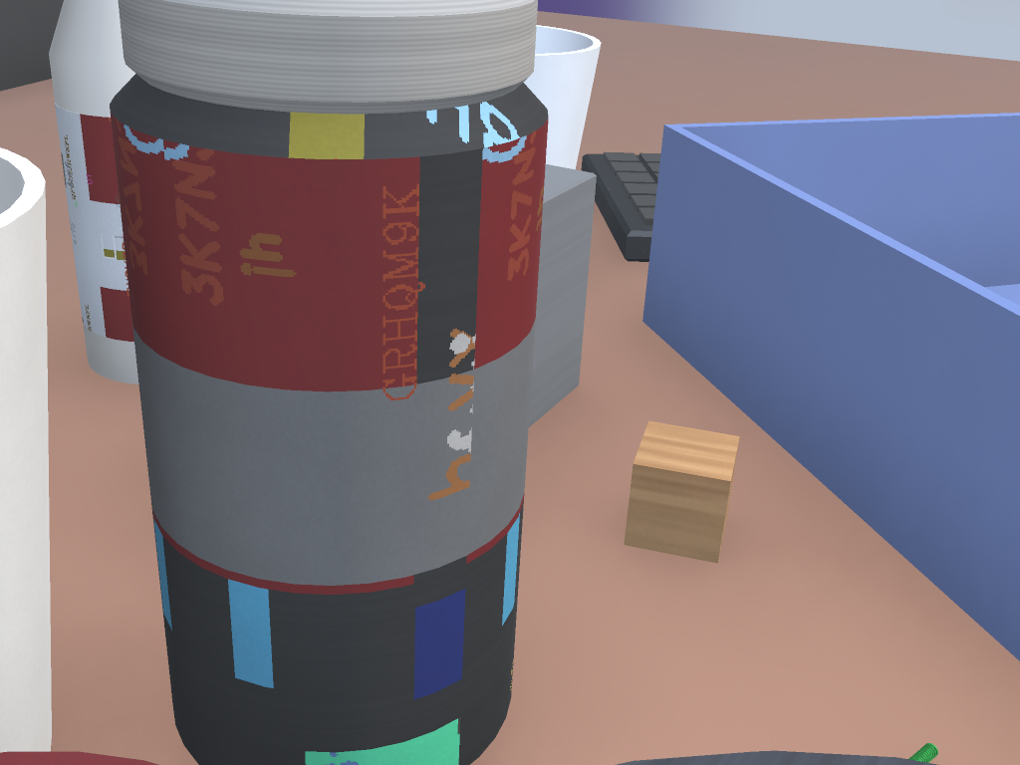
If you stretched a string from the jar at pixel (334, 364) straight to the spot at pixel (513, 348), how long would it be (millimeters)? I get 32 mm.
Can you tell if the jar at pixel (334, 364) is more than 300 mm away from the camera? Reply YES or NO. NO.
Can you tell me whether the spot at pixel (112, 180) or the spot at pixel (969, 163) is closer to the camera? That would be the spot at pixel (112, 180).
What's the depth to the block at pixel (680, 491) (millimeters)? Close to 283 mm.
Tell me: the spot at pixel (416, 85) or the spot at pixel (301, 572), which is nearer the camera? Pretty sure it's the spot at pixel (416, 85).
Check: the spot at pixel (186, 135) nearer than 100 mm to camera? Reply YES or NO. NO.
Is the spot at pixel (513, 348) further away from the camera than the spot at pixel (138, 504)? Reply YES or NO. NO.
